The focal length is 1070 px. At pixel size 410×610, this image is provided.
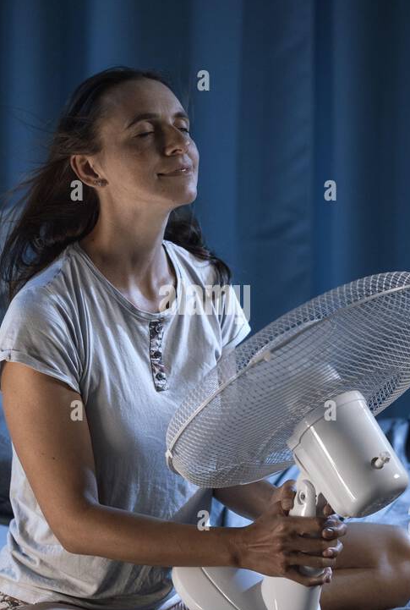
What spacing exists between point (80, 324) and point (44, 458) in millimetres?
200

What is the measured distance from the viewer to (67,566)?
1434 millimetres

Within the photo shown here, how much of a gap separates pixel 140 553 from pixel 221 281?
55 centimetres

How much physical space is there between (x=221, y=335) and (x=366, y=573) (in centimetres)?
42

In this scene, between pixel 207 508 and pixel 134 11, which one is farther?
pixel 134 11

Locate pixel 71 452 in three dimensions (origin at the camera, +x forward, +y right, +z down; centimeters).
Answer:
(135, -17, 19)

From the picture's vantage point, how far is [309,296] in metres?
2.87

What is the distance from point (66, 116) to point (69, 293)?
0.98 ft

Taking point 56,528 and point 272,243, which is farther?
point 272,243

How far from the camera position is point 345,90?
287 cm

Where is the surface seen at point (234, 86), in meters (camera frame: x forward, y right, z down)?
(2.83, 0.08, -0.57)

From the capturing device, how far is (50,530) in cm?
145

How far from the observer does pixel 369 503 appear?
1.17 meters

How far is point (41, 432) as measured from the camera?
135 centimetres

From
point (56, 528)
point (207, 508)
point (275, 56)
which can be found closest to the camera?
point (56, 528)

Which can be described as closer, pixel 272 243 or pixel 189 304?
pixel 189 304

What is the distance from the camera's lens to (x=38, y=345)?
1.38m

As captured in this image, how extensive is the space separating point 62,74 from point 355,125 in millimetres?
790

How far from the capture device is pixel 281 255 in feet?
9.45

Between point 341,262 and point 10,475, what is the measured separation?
131 centimetres

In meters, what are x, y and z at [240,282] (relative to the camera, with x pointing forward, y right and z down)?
(2.90, 0.10, -0.06)

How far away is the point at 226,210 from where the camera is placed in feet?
9.44

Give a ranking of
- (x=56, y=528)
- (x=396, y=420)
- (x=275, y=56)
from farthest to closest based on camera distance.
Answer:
(x=275, y=56) > (x=396, y=420) > (x=56, y=528)
